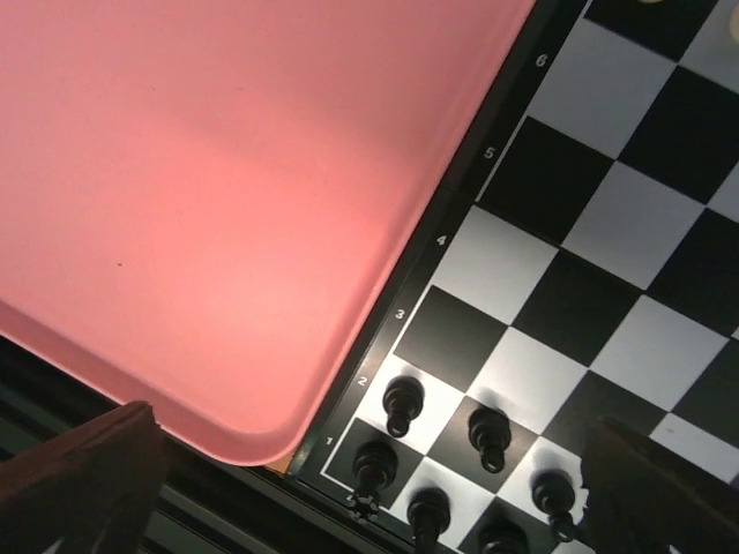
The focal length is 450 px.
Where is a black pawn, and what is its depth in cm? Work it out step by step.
Pixel: (404, 395)
Endpoints: (383, 407), (422, 407)
Apparent size = 422 − 383 = 39 px
True size ≈ 1.4 cm
Distance = focal length × true size ÷ apparent size = 450 × 1.4 ÷ 39 = 16.2 cm
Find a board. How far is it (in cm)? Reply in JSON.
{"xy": [579, 300], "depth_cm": 15.6}
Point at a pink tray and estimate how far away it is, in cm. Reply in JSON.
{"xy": [222, 167], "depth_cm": 18.3}
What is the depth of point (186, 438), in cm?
20.3
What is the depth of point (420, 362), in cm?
17.2
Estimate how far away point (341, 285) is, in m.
0.18
